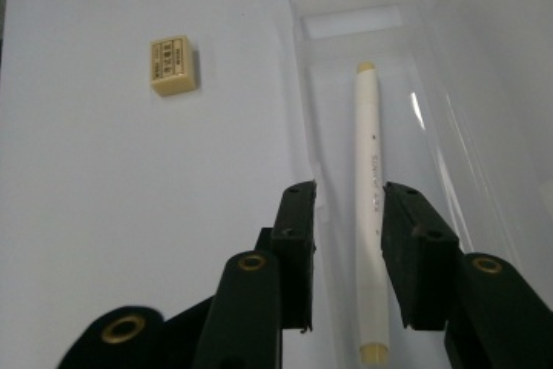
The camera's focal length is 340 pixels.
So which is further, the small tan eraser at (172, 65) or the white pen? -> The small tan eraser
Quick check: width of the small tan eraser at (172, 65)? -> 0.024 m
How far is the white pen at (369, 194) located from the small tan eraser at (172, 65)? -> 0.134 m
